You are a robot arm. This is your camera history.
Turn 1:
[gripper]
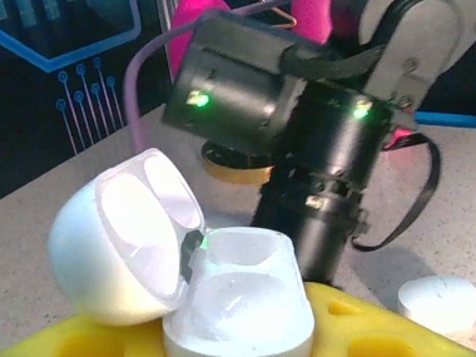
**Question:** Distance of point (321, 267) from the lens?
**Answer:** 10.6 in.

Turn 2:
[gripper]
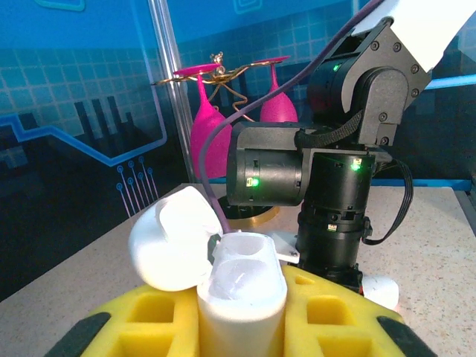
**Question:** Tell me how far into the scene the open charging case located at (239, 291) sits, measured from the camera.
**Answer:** 2.5 in.

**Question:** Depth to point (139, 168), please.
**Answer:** 30.3 in.

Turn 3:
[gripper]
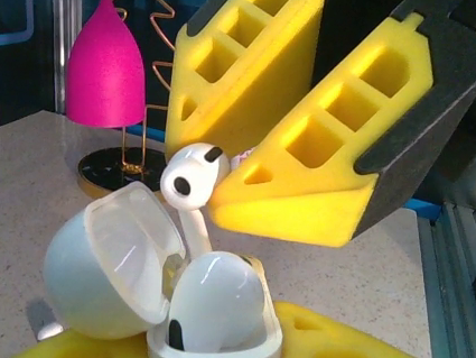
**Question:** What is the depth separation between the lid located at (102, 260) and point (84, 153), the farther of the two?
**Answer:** 25.2 in.

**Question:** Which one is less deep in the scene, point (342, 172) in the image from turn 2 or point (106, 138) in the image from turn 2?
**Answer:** Point (342, 172) in the image from turn 2.

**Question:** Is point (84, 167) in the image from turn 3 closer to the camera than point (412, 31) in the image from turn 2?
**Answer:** No.

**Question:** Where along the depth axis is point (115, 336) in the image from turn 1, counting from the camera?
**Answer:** 2.8 in.

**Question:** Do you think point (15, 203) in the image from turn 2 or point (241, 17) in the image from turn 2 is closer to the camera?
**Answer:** Point (15, 203) in the image from turn 2.

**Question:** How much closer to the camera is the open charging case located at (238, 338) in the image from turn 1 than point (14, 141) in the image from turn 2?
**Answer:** 17.7 in.

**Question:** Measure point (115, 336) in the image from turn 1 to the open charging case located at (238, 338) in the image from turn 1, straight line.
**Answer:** 0.8 in.

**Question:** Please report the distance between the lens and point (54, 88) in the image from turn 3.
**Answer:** 33.5 in.

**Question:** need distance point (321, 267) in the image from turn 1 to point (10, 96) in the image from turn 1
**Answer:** 22.1 in.

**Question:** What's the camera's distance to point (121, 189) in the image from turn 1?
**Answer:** 2.7 in.

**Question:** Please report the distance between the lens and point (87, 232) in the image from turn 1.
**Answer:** 2.5 in.

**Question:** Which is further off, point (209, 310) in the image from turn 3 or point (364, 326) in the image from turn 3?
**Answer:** Point (364, 326) in the image from turn 3.

